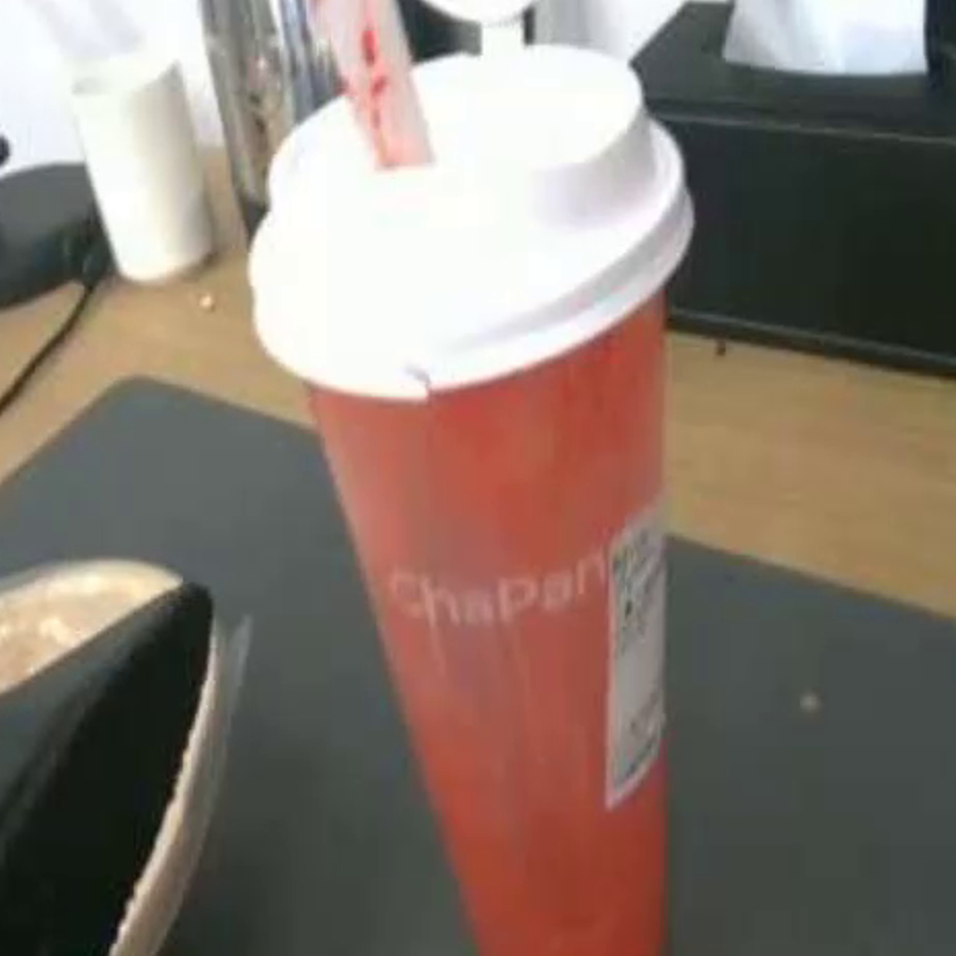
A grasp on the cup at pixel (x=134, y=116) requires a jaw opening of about 2.6 in.
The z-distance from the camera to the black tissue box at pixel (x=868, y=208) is 17.9 in.
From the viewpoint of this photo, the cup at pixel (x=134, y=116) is 23.3 in away.
